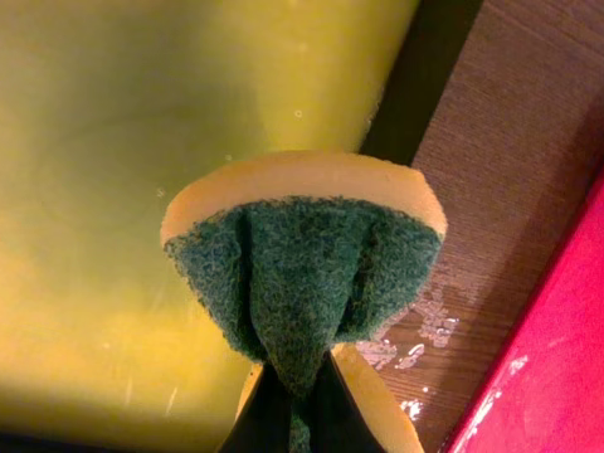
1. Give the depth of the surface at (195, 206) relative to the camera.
0.070 metres.
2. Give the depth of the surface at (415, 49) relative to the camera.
0.158 metres.
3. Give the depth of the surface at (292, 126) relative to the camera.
0.169 metres.
